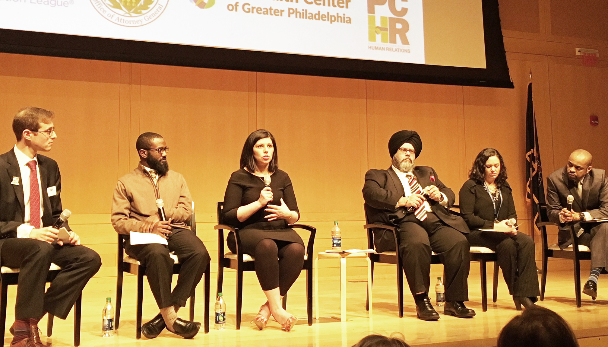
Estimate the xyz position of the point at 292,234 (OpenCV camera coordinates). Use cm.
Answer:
(-7, 37, 350)

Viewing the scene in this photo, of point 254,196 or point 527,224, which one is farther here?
point 527,224

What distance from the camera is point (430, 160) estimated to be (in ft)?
20.7

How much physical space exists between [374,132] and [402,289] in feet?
9.05

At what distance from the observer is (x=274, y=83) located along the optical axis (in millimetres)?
5820

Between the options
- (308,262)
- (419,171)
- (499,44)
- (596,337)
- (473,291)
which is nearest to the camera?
(596,337)

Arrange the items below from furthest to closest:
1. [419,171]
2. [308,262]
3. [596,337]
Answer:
[419,171] > [308,262] > [596,337]

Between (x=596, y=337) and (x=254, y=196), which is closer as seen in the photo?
(x=596, y=337)

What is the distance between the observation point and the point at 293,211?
11.7ft

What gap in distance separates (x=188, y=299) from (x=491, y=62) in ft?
13.0

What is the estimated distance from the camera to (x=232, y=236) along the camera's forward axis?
3473 mm

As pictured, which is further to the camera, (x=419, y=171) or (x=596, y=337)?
(x=419, y=171)

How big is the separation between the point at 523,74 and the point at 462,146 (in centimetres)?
119

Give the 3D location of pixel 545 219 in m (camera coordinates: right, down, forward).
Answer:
(1.79, 0.34, 4.31)

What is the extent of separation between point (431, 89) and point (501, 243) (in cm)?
293

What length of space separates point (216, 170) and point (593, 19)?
4963 millimetres

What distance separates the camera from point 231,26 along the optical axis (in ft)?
17.1

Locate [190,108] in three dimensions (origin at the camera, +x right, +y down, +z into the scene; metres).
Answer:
(-1.07, -0.61, 5.47)

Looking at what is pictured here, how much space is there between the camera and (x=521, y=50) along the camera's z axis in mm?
6730

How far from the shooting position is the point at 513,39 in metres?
6.70

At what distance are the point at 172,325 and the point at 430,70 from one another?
13.0 ft

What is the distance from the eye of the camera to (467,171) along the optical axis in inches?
254

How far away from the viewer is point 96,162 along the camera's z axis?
5.12 m
